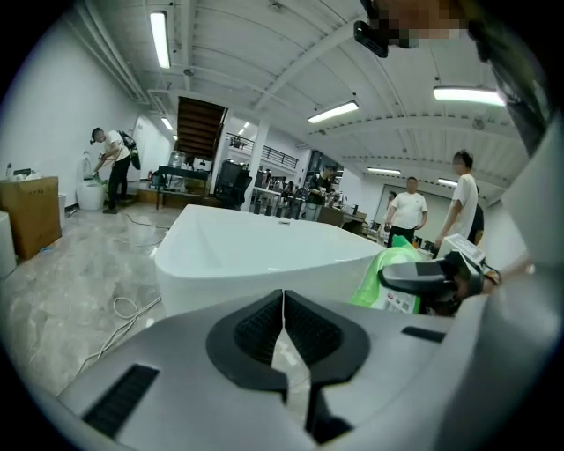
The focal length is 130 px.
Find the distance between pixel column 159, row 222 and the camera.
1.65 meters
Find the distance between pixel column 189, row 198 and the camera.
2.76 meters
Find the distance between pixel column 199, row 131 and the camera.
3.27 meters
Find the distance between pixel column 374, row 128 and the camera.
2.10 meters
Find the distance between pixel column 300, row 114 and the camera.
2.82 meters
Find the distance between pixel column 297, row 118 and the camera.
3.02 meters
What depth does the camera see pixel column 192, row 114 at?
2.68 meters
